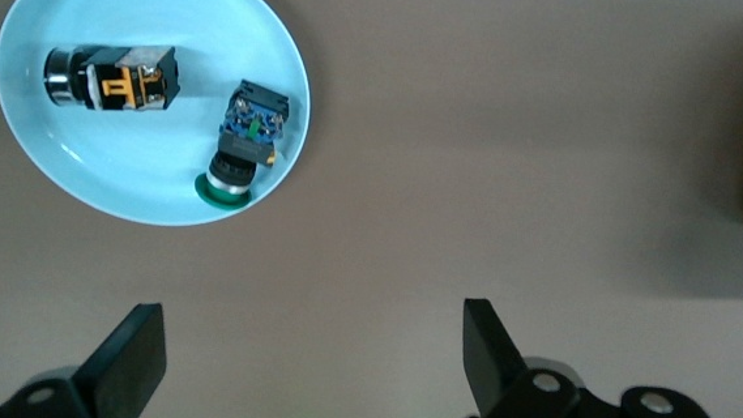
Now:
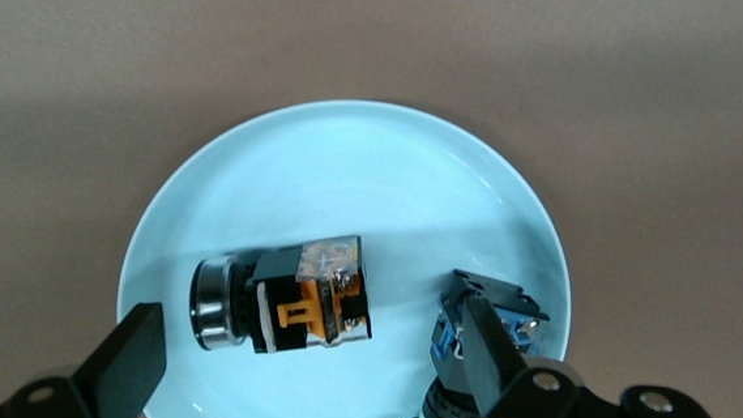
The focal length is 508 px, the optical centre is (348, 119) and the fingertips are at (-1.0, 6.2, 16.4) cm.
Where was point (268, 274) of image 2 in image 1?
[98, 61]
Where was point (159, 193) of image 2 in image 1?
out of view
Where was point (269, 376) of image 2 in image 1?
[108, 132]
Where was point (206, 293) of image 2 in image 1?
[55, 68]
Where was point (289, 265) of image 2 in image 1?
[115, 57]
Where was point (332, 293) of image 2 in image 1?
[140, 77]
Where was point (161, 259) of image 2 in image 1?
[30, 43]
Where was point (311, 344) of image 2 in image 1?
[126, 108]
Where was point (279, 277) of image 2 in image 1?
[106, 63]
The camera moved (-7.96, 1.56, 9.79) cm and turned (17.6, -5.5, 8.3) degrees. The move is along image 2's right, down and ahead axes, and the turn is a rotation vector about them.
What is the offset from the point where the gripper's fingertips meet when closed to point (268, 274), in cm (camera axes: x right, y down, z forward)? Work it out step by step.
Match in image 1: (98, 61)
Lens distortion: small
With the camera's turn undone = (98, 61) rotated by (-17.6, 5.5, -8.3) degrees = (157, 250)
Parallax in x = 157 - 268 = -111 px
Pixels from centre = 157 - 348 = -191 px
Depth = (focal length · move right - pixels from centre · move ahead) / parallax = (508 · (-7.96) - (-191) · 9.79) / (-111) = (-4043.68 - (-1869.89)) / (-111) = -2173.79 / (-111) = 19.6 cm
Right of the camera = (x - centre x) · depth / focal length = (268 - 348) · 19.6 / 508 = -3.1 cm
Down from the camera = (y - centre y) · depth / focal length = (274 - 119) · 19.6 / 508 = 6.0 cm
Offset = (right, down, depth) - fingertips = (-3.1, 6.0, 19.6) - (-1.0, 6.2, 16.4) = (-2.1, -0.2, 3.2) cm
Between the fingers? no
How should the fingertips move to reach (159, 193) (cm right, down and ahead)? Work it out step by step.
Match in image 1: out of view, so can't triangulate
Depth ≈ 19.7 cm
Right of the camera = (x - centre x) · depth / focal length = (159 - 348) · 19.7 / 508 = -7.3 cm
Down from the camera = (y - centre y) · depth / focal length = (193 - 119) · 19.7 / 508 = 2.9 cm
Offset = (right, down, depth) - fingertips = (-7.3, 2.9, 19.7) - (-1.0, 6.2, 16.4) = (-6.3, -3.3, 3.3) cm
Between the fingers? no
